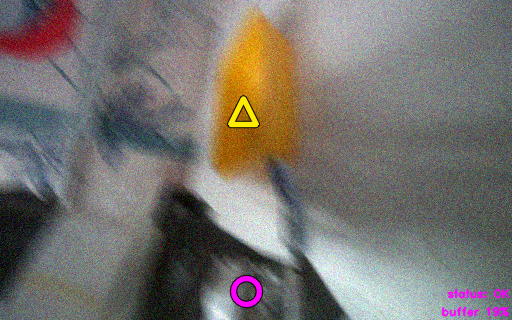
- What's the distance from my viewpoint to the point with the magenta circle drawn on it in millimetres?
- 83 mm
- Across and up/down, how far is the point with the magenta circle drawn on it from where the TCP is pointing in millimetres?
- left 3 mm / down 1 mm
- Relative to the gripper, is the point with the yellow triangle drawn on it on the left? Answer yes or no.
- yes
